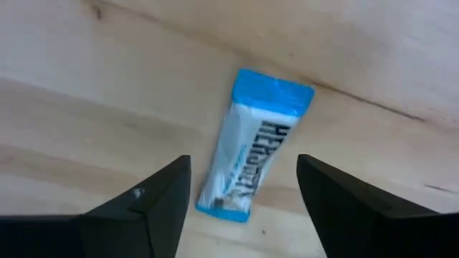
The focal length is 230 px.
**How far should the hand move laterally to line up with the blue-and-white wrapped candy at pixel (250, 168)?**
Right 0.1 centimetres.

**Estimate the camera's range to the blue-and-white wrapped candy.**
12.0 centimetres.

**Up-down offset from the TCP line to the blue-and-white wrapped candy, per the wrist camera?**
Down 0.6 centimetres.

